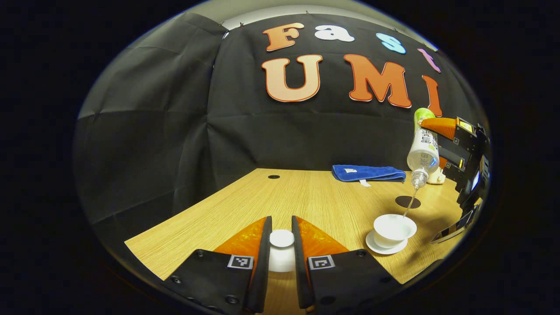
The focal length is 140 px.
Where along the depth axis is the lid seen at (x=281, y=238), counting from the camera?
=> approximately 4.0in
Where along the depth axis is the spot at (x=299, y=167), counting from the camera?
=> approximately 29.4in
Where along the depth axis is the spot at (x=344, y=73), counting from the camera?
=> approximately 20.3in
Where along the depth axis is the spot at (x=296, y=215), counting from the camera?
=> approximately 12.5in
Where along the depth axis is the spot at (x=377, y=235), counting from the camera?
=> approximately 5.9in
Where along the depth axis is the spot at (x=279, y=172), counting from the camera?
=> approximately 28.0in
Distance of the spot at (x=383, y=142) from the lens?
=> approximately 22.1in
